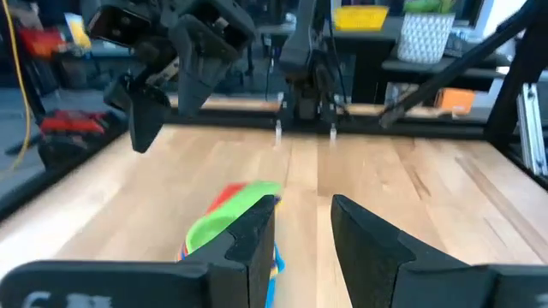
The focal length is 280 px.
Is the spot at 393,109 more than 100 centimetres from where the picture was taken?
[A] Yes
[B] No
B
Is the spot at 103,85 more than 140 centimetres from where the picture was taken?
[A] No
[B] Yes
B
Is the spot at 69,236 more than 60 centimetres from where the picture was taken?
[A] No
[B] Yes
A
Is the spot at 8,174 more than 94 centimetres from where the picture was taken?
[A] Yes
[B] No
A
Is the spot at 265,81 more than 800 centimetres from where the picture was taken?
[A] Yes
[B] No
B
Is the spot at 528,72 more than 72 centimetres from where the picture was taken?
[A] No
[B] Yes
A
